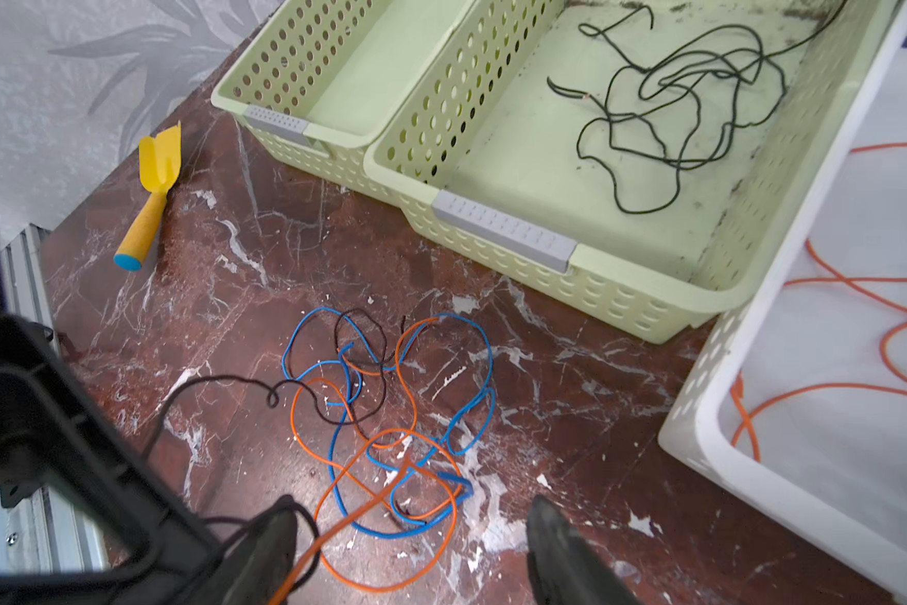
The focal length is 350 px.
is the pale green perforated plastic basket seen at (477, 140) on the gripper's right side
Yes
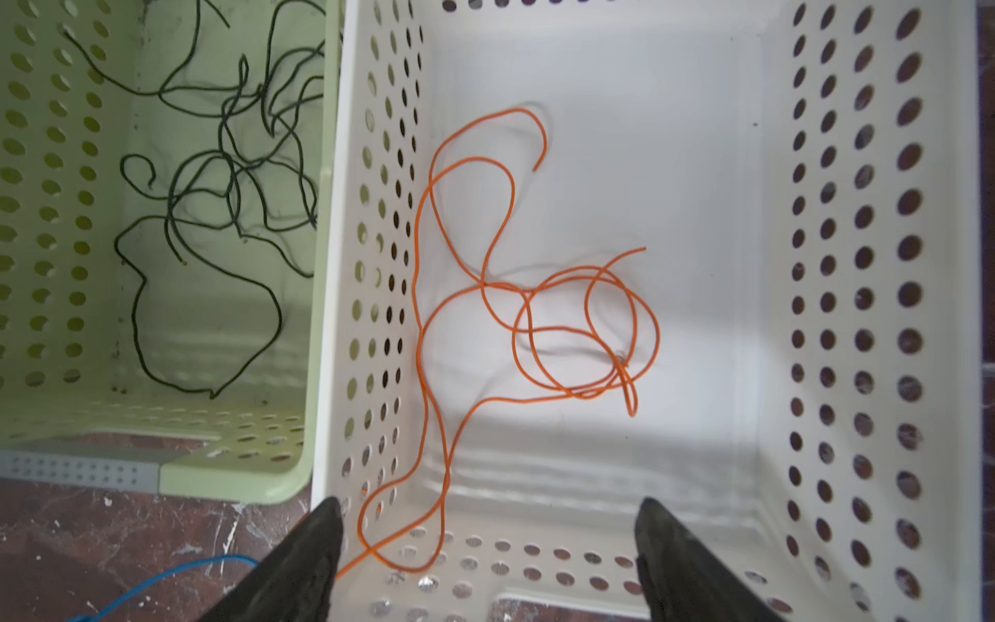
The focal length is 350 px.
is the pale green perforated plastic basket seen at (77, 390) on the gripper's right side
No
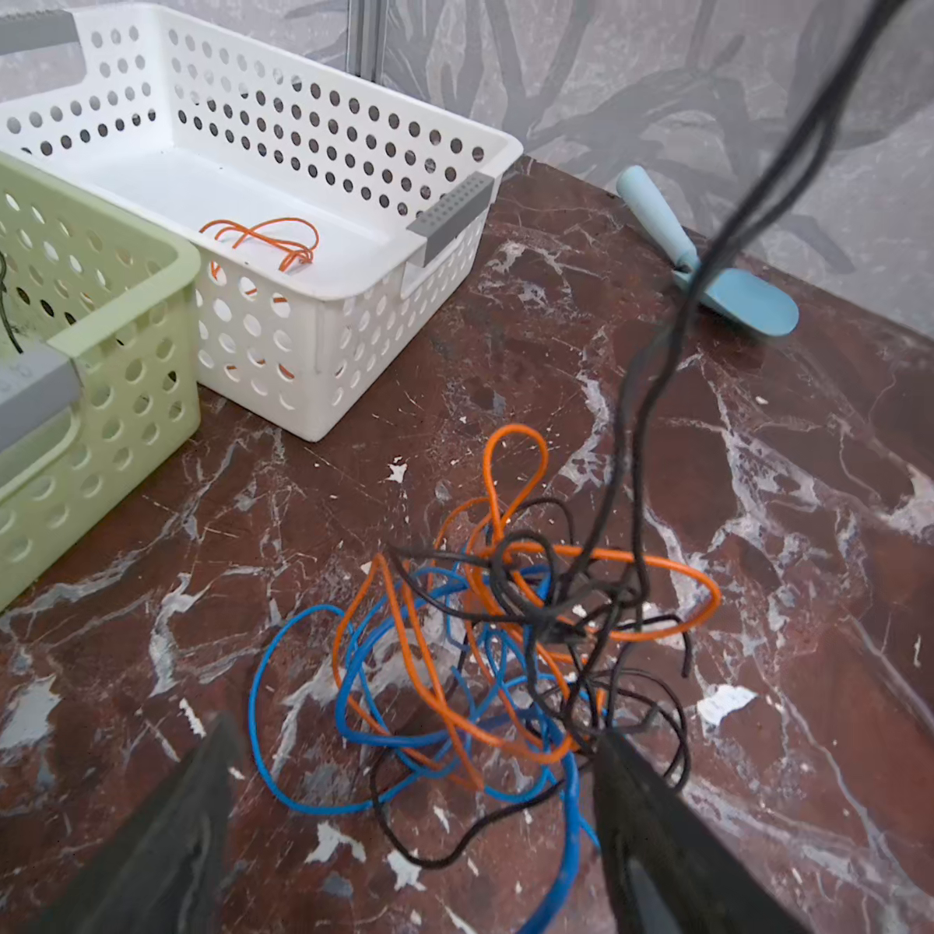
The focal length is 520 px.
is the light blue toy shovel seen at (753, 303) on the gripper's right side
Yes
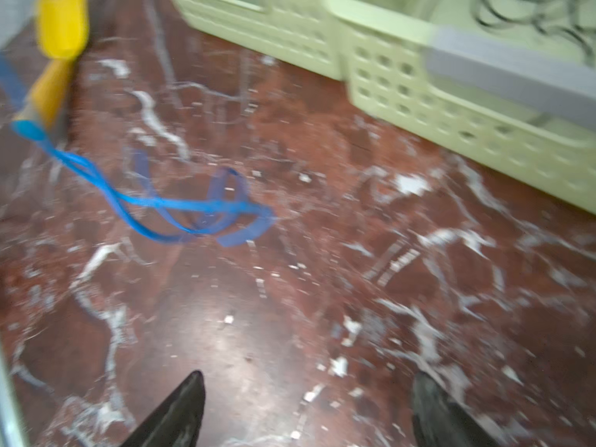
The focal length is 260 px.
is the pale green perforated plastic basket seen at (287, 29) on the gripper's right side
No
